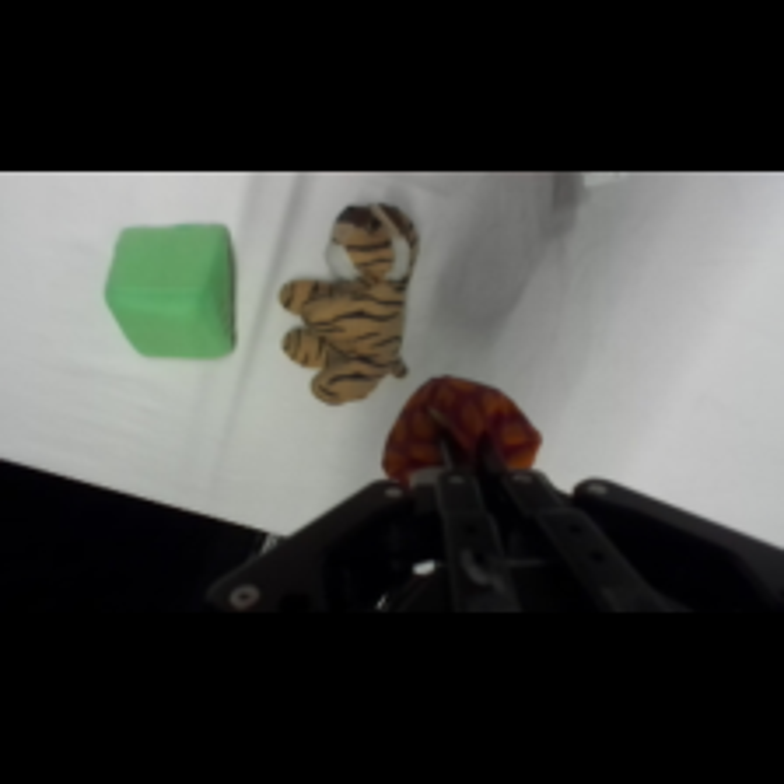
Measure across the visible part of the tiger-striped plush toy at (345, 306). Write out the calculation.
Actual size ~ 13.1 cm
Opposite edges: (335, 404), (356, 209)
Size in pixels = sqrt((356 - 335)**2 + (404 - 209)**2) = 196 px
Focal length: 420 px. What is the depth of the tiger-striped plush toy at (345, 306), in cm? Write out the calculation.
Depth = focal length * actual size / size in pixels = 420 * 13.1 / 196 = 28.1 cm
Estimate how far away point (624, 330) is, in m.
0.344
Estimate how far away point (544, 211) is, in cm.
31.7
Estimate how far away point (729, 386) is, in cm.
35.7
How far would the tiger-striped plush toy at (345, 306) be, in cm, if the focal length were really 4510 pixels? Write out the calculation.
Depth = focal length * actual size / size in pixels = 4510 * 13.1 / 196 = 301.4 cm
